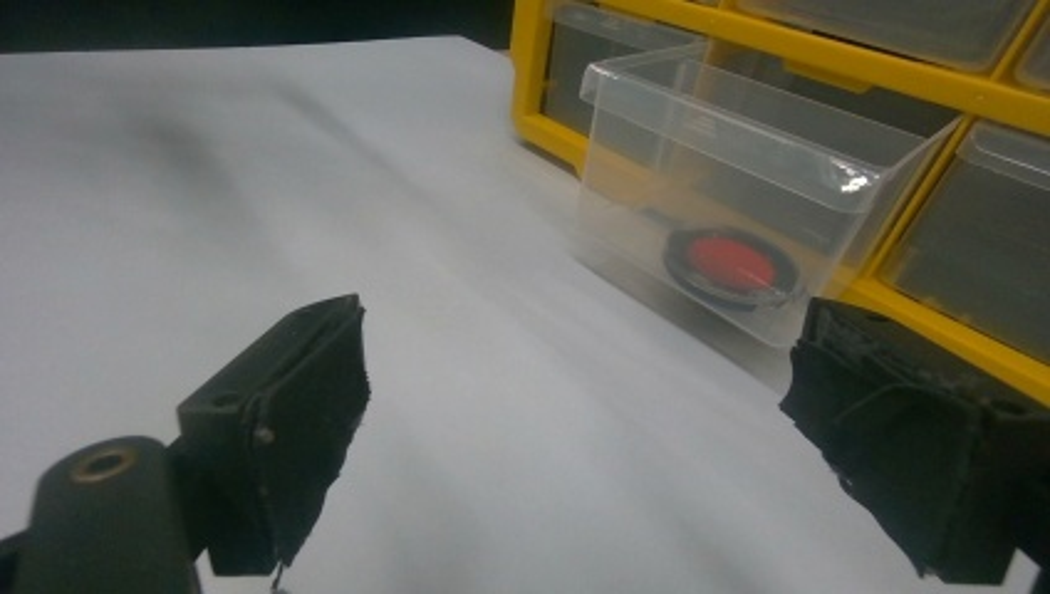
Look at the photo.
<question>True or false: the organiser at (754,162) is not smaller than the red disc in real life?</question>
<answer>true</answer>
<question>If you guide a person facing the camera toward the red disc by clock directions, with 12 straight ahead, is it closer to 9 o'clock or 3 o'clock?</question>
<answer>9 o'clock</answer>
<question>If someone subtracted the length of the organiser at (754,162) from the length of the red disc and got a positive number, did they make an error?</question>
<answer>yes</answer>
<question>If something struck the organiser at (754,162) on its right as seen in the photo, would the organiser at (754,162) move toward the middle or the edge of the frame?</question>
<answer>the middle</answer>
